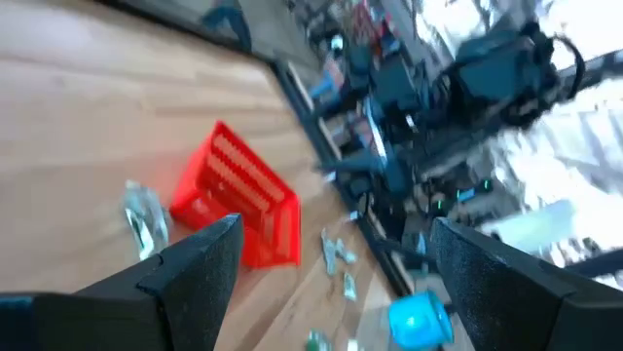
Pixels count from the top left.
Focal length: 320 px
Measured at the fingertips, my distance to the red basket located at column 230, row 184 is 31 centimetres.
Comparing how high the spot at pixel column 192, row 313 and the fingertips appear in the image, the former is lower.
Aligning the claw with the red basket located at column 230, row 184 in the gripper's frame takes 11 centimetres to the left and 9 centimetres down.
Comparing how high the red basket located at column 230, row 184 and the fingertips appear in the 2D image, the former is higher.
